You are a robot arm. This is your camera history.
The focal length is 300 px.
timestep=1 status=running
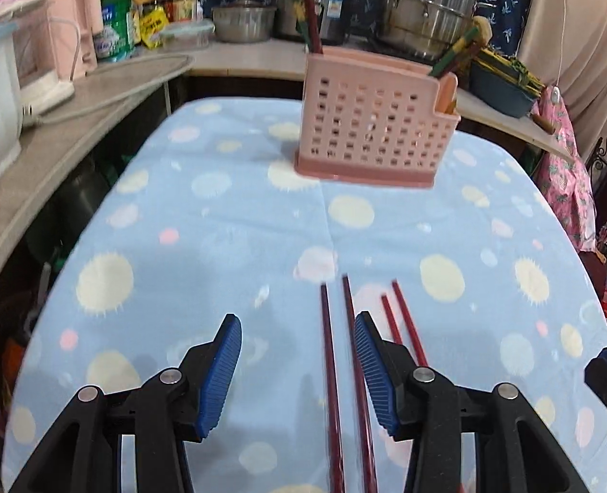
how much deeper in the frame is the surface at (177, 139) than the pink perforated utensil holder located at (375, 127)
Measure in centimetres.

7.8 cm

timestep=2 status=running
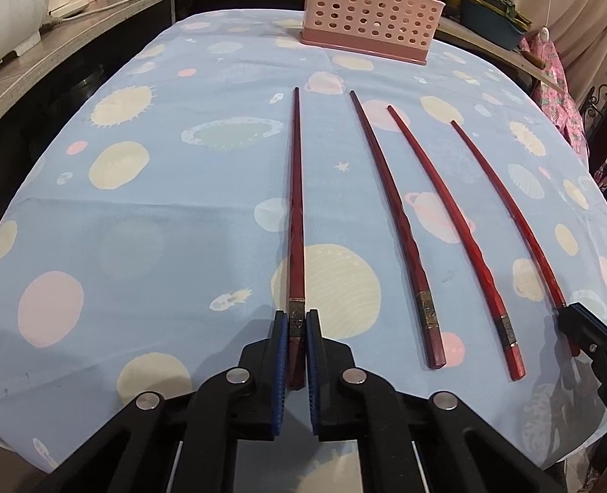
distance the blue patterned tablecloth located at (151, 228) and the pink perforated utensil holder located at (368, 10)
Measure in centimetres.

35.6 cm

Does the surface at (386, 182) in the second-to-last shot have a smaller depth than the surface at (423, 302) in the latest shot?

no

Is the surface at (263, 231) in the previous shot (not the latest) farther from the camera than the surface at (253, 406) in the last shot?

yes

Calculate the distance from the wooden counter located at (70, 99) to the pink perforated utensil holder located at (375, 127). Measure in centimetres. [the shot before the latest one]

49.1 cm

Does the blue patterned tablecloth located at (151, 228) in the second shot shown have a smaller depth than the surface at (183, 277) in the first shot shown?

yes

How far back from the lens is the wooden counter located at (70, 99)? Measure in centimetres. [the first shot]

33.7 cm

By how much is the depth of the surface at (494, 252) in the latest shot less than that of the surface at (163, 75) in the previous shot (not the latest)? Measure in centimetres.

23.1 cm

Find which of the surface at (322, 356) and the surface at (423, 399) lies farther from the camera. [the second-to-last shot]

the surface at (322, 356)

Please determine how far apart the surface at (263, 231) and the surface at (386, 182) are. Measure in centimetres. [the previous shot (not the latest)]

16.9 cm

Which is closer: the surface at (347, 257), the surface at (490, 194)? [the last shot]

the surface at (347, 257)

